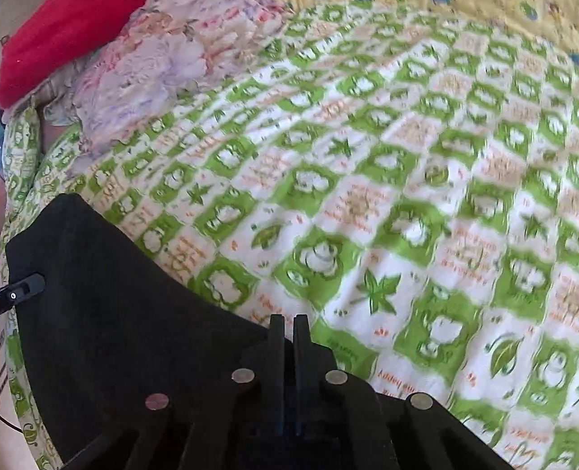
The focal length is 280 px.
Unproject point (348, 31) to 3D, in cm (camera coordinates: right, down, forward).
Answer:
(8.7, -30.6, 32.4)

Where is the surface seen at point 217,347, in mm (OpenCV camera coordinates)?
(-34, 53, 121)

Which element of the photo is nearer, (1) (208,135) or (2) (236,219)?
(2) (236,219)

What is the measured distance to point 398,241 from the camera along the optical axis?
0.506 feet

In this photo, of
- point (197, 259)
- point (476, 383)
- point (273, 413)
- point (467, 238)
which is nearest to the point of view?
point (273, 413)

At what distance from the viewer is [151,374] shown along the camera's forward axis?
0.11 metres

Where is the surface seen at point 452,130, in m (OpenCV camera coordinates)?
(0.139, -0.091, 0.195)

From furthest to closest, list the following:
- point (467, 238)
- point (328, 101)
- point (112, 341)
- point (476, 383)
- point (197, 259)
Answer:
point (328, 101), point (197, 259), point (467, 238), point (112, 341), point (476, 383)

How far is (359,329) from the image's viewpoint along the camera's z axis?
0.13 meters

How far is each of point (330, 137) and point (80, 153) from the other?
1.282 feet

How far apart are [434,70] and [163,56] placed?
0.38m

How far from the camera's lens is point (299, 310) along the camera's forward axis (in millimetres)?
145

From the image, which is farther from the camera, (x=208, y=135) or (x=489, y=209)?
(x=208, y=135)

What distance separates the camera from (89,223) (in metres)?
0.18

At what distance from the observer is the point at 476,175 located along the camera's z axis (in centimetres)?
16.8

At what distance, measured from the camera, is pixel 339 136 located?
219 mm

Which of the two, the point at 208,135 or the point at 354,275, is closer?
the point at 354,275

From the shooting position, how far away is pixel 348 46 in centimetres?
30.5

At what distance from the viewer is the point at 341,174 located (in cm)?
19.5

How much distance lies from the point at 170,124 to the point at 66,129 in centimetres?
29.5

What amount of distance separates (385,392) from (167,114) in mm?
368

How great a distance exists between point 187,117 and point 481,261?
33.0 centimetres

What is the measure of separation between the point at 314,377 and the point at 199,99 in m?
0.36
